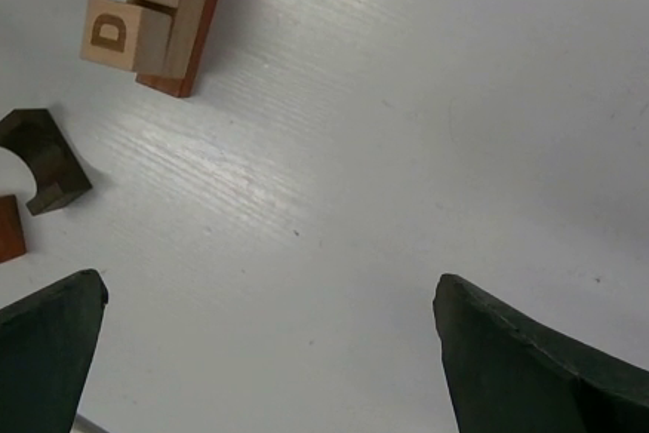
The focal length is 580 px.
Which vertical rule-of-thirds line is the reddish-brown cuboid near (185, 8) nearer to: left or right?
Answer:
left
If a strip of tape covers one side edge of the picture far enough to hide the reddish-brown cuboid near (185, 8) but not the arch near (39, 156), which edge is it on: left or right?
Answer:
right
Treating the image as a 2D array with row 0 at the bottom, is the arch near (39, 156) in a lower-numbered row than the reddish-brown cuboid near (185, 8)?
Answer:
yes
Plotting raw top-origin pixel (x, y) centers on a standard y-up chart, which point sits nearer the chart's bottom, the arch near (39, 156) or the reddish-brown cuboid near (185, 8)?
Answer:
the reddish-brown cuboid
